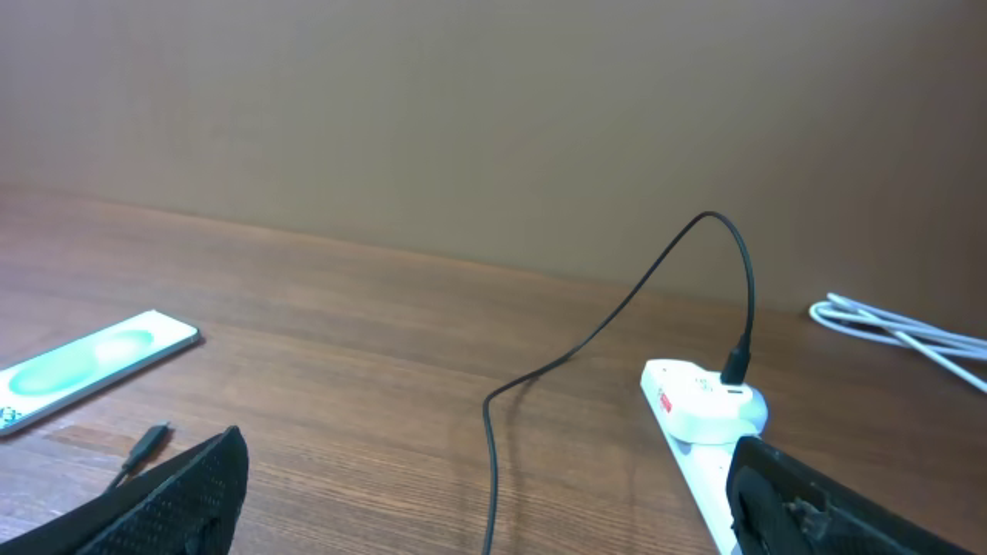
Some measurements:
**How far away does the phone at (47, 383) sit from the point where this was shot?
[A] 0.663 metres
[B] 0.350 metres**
[B]

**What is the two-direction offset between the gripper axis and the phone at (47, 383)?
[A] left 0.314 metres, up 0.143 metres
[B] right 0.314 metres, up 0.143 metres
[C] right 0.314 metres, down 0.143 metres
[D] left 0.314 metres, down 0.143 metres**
[D]

